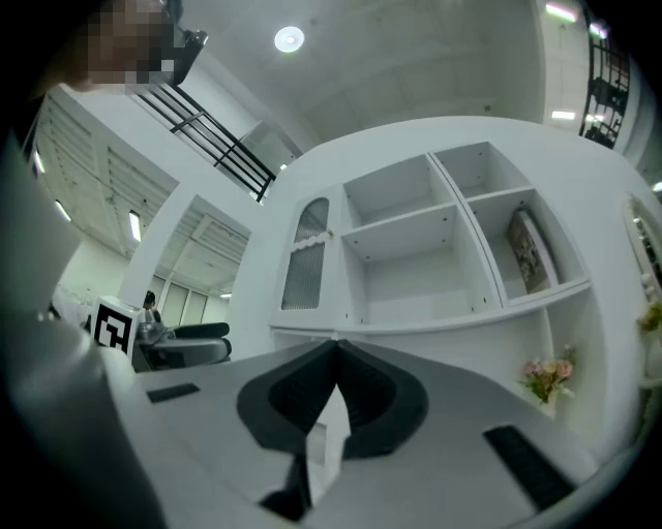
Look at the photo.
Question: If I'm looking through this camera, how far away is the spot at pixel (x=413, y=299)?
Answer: The depth is 550 mm.

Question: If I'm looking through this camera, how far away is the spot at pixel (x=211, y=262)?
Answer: The depth is 2888 mm.

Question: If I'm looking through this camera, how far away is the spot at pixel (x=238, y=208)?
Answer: The depth is 1643 mm.

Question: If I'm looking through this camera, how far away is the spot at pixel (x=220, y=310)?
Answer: The depth is 5539 mm.

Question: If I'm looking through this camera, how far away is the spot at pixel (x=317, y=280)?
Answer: The depth is 517 mm.

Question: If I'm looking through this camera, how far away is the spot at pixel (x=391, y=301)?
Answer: The depth is 591 mm.

